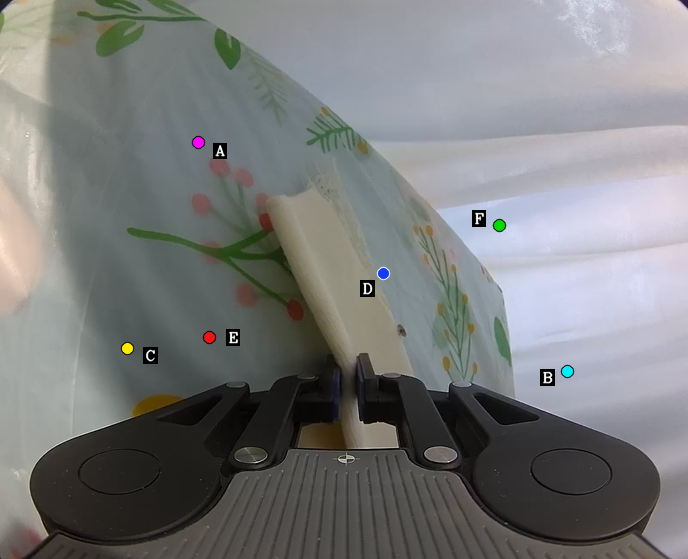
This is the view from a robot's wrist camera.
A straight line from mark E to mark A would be 100 millimeters long.
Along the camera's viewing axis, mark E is 125 millimeters out.
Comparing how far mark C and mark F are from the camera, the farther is mark F.
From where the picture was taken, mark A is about 145 millimeters away.
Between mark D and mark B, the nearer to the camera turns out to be mark D.
